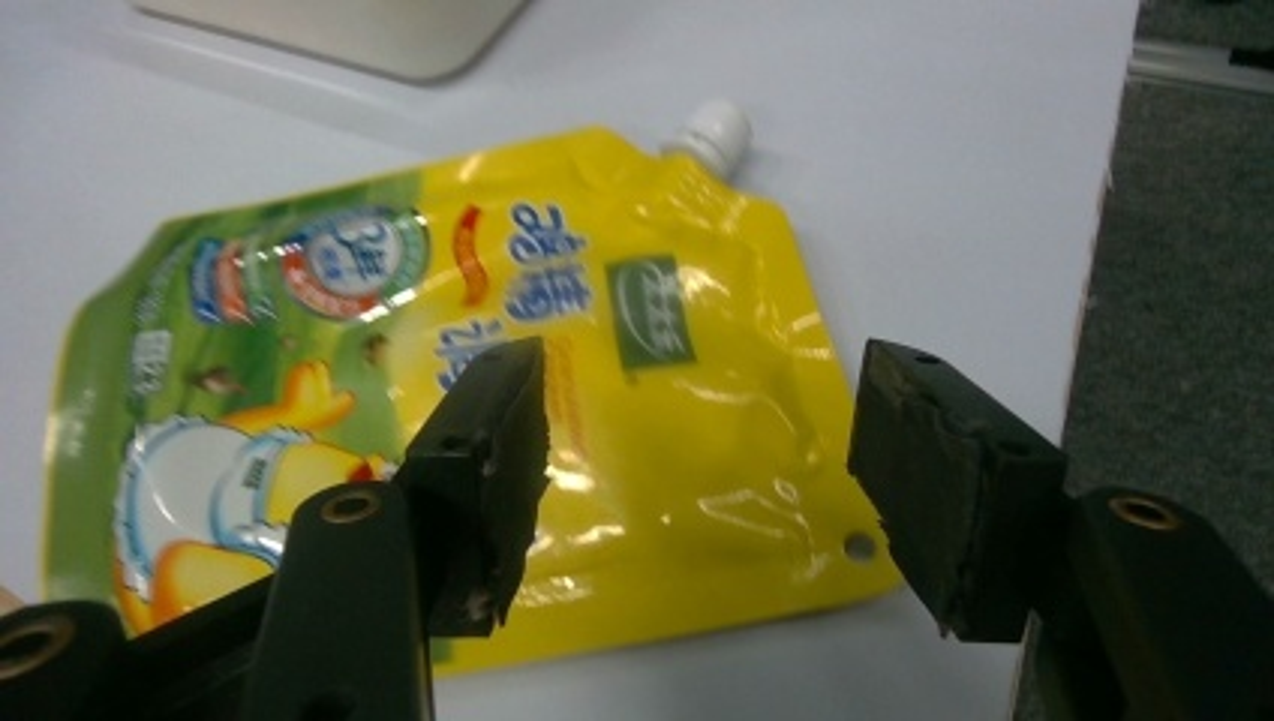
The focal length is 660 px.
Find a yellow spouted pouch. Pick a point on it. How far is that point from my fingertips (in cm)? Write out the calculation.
Where the fingertips would meet: pixel (687, 397), depth ≈ 11.2 cm
Yellow spouted pouch: pixel (662, 343), depth ≈ 16.5 cm
Ahead = object depth - fingertip depth = 16.5 - 11.2 = 5.3 cm
Right of the fingertips ≈ -0.2 cm
Down from the fingertips ≈ -1.0 cm
Straight-line distance = sqrt(ahead^2 + right^2 + down^2) = sqrt(5.3^2 + (-0.2)^2 + (-1.0)^2) = 5.4 cm
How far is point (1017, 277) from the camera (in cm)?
17.8
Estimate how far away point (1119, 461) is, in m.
0.827
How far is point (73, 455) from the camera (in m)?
0.165
